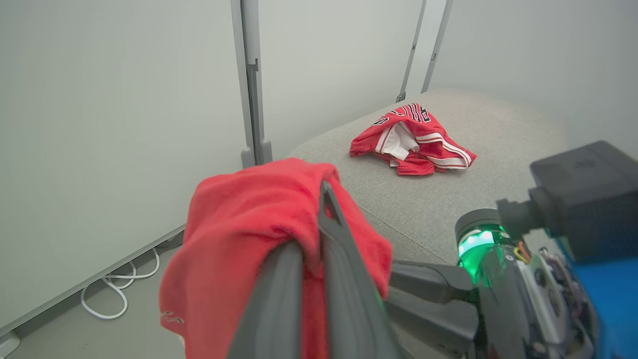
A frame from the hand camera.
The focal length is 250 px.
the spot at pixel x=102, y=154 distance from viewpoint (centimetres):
48.3
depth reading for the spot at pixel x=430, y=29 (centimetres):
125.5
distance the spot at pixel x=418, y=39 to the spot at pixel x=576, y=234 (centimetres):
153.1
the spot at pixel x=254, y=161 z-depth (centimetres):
82.3
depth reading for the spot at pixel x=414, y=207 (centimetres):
40.8
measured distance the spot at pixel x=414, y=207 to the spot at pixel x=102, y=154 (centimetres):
61.9
